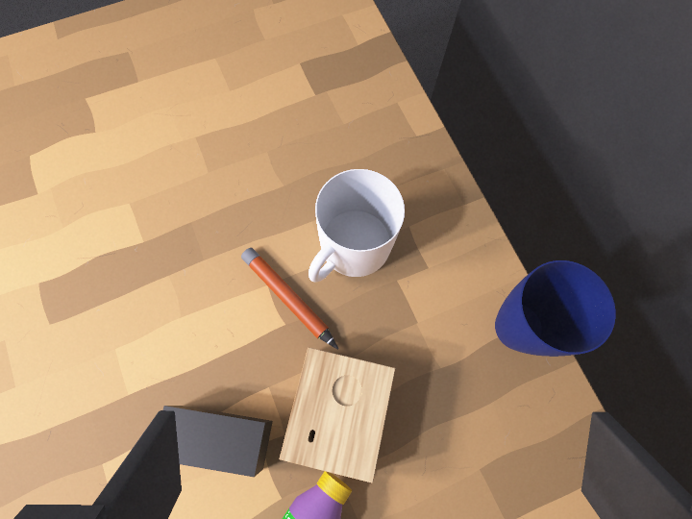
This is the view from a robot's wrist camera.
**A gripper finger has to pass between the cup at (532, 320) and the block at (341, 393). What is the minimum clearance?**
109 millimeters

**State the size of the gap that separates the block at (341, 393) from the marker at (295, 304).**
9 millimeters

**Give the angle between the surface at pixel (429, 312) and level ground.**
0°

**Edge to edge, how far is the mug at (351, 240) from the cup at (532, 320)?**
114 millimeters

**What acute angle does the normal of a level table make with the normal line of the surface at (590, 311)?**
85°

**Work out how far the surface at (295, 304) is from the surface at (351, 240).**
95 millimeters

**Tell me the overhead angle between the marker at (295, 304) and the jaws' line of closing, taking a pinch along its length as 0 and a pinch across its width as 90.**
46°

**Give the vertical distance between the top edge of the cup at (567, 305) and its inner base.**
108 millimeters

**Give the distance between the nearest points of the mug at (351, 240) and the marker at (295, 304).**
28 millimeters

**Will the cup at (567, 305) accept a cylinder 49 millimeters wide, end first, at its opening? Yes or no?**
Yes

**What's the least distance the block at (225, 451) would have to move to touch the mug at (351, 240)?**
136 millimeters

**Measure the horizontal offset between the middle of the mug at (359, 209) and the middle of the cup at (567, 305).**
194 millimeters

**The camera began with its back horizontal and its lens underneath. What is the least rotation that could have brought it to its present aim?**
17°

